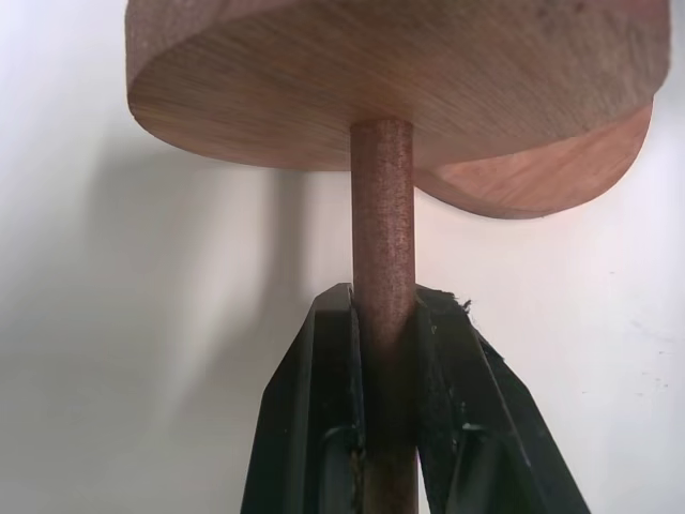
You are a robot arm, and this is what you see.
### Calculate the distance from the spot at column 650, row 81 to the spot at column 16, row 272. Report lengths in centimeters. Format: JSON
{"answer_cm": 15.1}

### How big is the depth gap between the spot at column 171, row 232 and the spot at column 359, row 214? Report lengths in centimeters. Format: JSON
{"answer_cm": 4.4}

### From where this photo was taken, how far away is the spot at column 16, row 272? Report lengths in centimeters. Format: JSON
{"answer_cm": 11.5}

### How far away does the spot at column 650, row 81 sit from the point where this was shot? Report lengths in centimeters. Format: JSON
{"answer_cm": 6.6}

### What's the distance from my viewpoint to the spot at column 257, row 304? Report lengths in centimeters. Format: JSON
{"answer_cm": 12.7}

